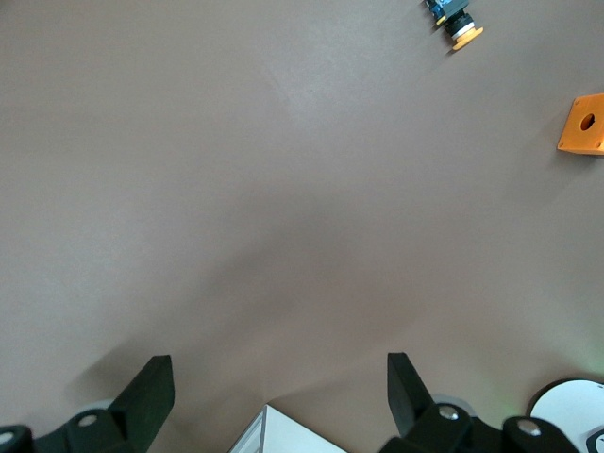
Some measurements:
Is the point at (66, 433) nearer to the camera than the point at (37, 46), or the other way round?
Between the point at (37, 46) and the point at (66, 433), the one closer to the camera is the point at (66, 433).
The point at (179, 250) from the point at (37, 46), distance?
In the real scene, the point at (179, 250) and the point at (37, 46) are separated by 31.8 centimeters, point to point.
The point at (179, 250): less than 20 centimeters from camera? (Y/N)
N
The point at (569, 55) and the point at (274, 386): which is further from the camera?
Of the point at (569, 55) and the point at (274, 386), the one sitting further away is the point at (274, 386).
depth check: the point at (125, 124) vs the point at (467, 429), which is farther
Depth comparison of the point at (125, 124) and the point at (467, 429): the farther is the point at (125, 124).
In three-dimensional space, how far apart are the point at (467, 429) and the point at (125, 124)?
The 3D distance between the point at (467, 429) and the point at (125, 124) comes to 52.5 centimeters.
If you stretched a string from the point at (274, 386) straight to the point at (569, 55), how long would it be?
As the crow flies, the point at (274, 386) to the point at (569, 55) is 64.6 centimeters.
